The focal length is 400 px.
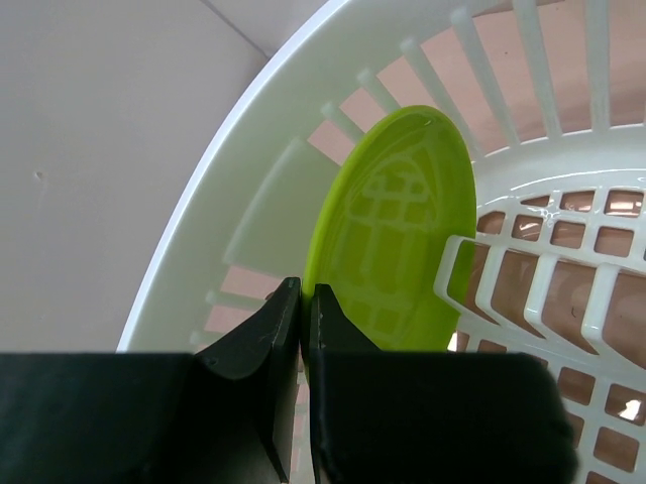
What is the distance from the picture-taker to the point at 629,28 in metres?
0.192

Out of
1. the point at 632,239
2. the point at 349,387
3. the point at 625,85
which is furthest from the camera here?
the point at 632,239

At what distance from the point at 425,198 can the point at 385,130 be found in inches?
2.26

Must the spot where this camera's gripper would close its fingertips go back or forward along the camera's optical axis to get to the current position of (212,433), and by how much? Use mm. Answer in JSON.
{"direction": "back", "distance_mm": 100}

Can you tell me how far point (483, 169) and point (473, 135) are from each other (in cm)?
3.0

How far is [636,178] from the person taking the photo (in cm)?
21.0

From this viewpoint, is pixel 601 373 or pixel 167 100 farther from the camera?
pixel 167 100

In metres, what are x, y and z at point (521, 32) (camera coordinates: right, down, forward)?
(0.080, -0.085, 0.157)

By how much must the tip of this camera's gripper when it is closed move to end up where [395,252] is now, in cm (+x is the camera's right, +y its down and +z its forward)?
(4.0, -1.3, 3.8)

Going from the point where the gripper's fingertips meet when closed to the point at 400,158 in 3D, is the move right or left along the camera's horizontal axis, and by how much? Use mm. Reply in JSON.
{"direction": "right", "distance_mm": 39}

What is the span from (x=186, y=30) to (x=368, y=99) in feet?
0.957

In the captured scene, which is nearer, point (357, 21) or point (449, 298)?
point (357, 21)

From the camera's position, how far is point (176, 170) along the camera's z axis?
40.2cm

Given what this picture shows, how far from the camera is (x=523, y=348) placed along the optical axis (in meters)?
0.222

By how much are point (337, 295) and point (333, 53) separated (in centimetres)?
10.0

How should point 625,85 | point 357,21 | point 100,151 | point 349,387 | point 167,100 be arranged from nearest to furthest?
point 349,387, point 357,21, point 625,85, point 100,151, point 167,100

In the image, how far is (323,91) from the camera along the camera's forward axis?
174mm

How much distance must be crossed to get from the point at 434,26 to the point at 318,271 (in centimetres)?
11.0

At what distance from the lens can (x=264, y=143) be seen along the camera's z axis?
0.595 ft

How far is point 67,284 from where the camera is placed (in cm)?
34.1

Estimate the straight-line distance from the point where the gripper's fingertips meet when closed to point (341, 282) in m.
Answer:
0.020

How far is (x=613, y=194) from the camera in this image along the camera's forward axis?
21.7 cm

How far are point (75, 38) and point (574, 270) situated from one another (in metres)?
0.390

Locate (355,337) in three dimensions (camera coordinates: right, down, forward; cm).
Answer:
(0.8, 2.1, 9.1)

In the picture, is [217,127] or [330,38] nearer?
[330,38]

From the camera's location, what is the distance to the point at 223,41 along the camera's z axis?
41.8 centimetres

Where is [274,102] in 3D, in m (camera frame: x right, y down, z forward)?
(-0.021, -0.062, 0.171)
